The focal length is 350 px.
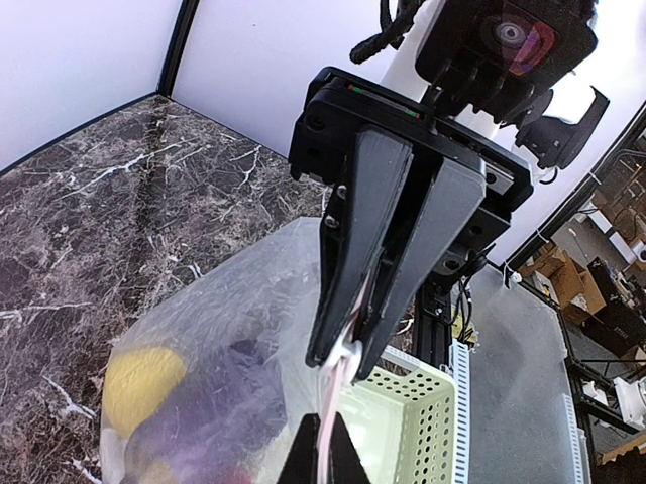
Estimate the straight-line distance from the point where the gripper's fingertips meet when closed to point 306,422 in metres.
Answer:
0.013

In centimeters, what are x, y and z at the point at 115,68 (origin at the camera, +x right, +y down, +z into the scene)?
(-40.5, -35.6, 56.1)

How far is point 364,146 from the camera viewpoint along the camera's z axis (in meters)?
0.111

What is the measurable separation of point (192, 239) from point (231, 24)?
20.64 inches

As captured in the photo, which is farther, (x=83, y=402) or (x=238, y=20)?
(x=238, y=20)

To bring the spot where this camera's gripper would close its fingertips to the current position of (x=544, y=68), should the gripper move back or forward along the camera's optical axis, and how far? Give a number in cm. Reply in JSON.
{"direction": "back", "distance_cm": 2.5}

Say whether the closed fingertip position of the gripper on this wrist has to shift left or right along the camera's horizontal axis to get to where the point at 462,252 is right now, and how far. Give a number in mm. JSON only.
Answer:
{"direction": "right", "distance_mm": 69}

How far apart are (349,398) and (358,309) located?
347 millimetres

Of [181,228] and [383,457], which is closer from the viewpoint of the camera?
[383,457]

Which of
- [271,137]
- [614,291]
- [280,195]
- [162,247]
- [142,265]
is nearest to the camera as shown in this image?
[142,265]

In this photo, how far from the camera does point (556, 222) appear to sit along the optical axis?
27.75 inches

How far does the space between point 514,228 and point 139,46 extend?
968 mm

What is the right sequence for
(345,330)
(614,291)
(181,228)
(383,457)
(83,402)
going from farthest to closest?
(614,291)
(181,228)
(383,457)
(83,402)
(345,330)

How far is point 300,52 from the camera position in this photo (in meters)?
0.669

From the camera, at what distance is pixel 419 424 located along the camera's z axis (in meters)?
0.388

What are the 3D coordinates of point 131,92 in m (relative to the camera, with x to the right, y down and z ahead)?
(-0.415, -0.342, 0.658)

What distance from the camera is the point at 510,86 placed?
0.079m

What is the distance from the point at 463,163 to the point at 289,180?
23.43 inches

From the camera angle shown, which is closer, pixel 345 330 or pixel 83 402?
pixel 345 330

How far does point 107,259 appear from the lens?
39.2 cm

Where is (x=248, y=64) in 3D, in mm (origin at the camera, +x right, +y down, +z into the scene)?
(-150, -408, 707)

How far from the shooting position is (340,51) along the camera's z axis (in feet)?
2.123

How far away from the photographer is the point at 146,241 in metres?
0.441

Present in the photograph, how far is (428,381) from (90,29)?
0.766 metres

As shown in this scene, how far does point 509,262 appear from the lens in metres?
0.819

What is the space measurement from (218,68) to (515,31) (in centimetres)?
80.8

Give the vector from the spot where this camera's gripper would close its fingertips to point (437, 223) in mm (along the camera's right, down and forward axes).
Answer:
(38, -61, 17)
